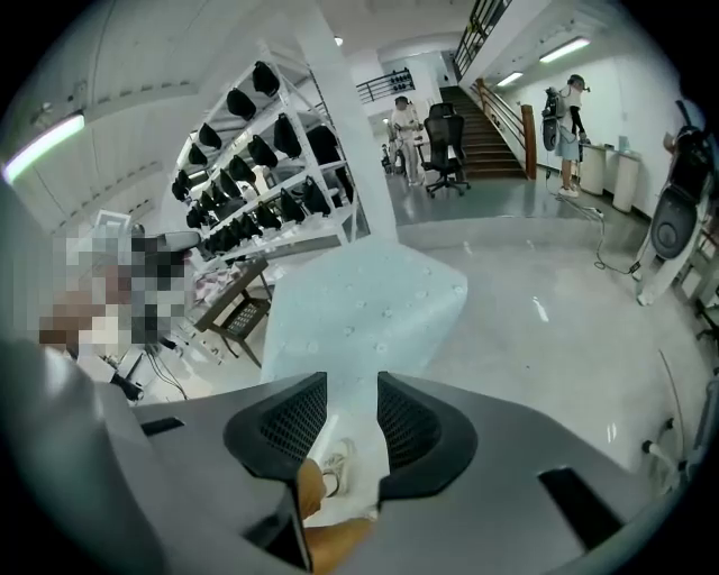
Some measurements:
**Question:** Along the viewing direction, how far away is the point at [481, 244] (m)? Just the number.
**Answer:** 1.41

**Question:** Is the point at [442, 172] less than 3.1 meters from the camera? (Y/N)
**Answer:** Y

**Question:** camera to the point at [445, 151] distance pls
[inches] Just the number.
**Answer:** 61

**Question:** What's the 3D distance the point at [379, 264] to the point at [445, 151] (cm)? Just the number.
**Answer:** 209

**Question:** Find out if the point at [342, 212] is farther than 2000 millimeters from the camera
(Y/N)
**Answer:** N

